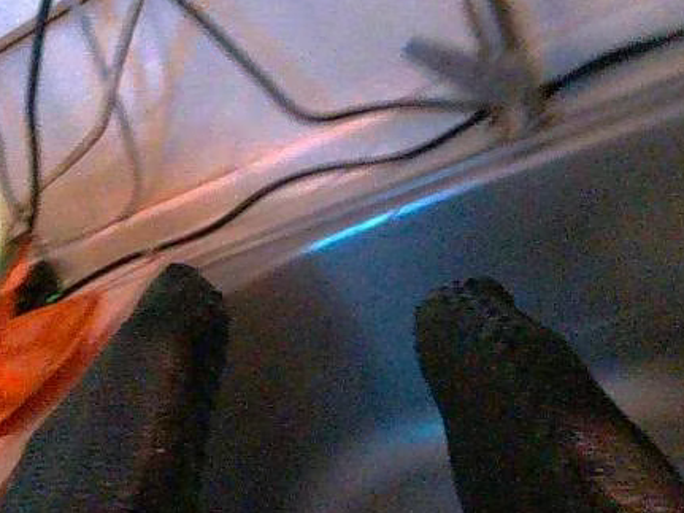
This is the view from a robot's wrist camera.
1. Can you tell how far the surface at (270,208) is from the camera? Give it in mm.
483 mm
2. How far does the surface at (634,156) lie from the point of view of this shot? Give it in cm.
36.0 cm
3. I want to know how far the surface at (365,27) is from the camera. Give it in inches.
17.0 in
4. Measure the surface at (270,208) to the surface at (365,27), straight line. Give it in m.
0.148 m
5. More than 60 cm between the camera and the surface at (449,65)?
nope
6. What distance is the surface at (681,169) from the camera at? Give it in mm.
357 mm
